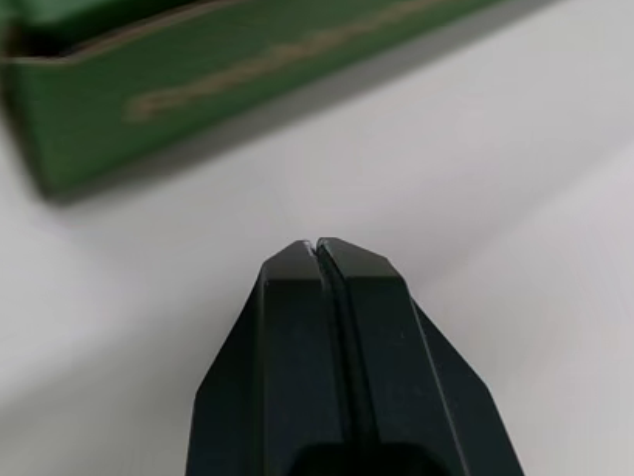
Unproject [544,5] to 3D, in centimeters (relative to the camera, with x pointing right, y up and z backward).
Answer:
(7.0, 7.2, -18.9)

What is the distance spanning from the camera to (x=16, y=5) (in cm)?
8.2

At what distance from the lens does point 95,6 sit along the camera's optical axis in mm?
83

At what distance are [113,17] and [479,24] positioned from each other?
5.02 inches

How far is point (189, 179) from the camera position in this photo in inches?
5.79

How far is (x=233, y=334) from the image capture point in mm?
74

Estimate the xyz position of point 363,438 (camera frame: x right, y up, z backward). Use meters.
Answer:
(0.004, -0.019, -0.061)

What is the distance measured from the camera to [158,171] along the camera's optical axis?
146mm

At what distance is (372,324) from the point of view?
0.070 meters

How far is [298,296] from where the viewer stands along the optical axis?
7.3cm

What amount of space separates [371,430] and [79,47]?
0.066 meters

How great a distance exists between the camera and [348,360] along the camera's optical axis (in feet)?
0.222

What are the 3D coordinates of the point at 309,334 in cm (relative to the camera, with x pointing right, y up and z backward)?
(-0.1, -1.1, -6.8)

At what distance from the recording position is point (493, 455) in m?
0.063
